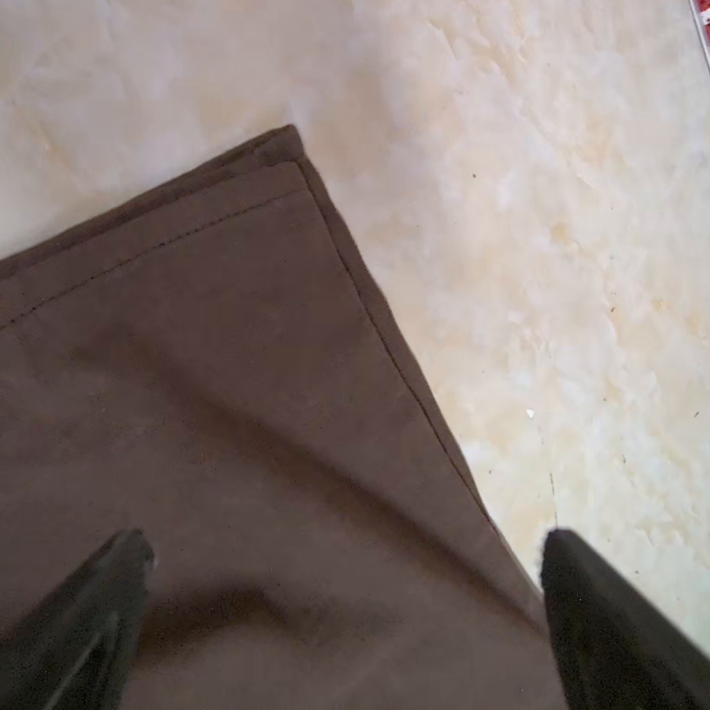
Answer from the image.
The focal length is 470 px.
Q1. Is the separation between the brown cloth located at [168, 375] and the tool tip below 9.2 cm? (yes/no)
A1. No

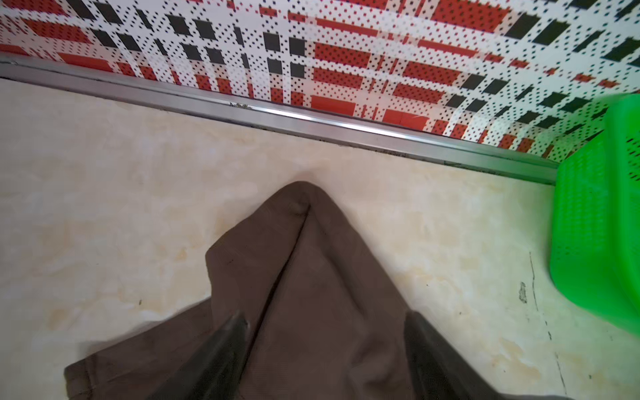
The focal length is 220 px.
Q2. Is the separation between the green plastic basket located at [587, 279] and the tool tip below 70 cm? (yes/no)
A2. Yes

